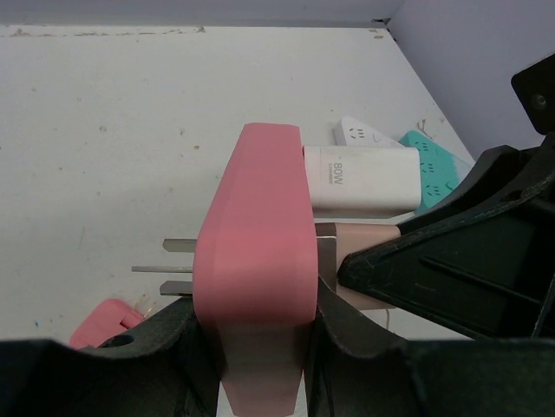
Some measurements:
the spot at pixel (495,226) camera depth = 148 mm
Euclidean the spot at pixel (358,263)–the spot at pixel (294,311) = 73 mm
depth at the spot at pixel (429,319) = 152 mm
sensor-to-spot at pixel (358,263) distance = 151 mm
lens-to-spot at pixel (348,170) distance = 156 mm
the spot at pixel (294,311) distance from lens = 84 mm
